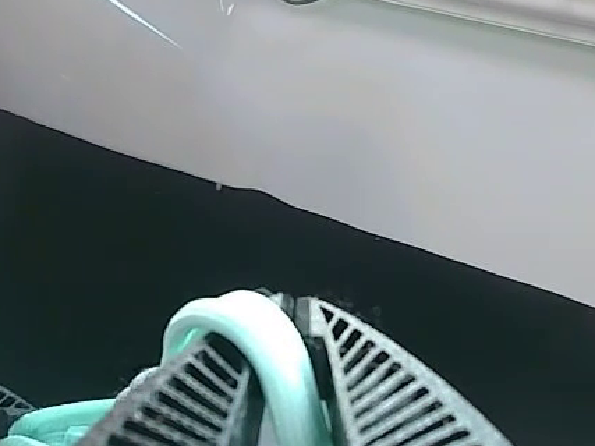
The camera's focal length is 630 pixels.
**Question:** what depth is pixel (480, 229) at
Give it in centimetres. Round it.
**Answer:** Its depth is about 54 cm.

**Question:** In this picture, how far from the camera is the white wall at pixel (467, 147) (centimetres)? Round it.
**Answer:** Maybe 50 cm.

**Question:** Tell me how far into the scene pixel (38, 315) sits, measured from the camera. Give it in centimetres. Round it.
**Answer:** Looks like 56 cm.

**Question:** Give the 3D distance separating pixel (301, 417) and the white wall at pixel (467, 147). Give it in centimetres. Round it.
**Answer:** That's roughly 42 cm.

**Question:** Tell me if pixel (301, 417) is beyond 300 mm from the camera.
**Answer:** No

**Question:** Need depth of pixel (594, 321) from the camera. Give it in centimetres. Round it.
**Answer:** Pixel (594, 321) sits about 53 cm away.

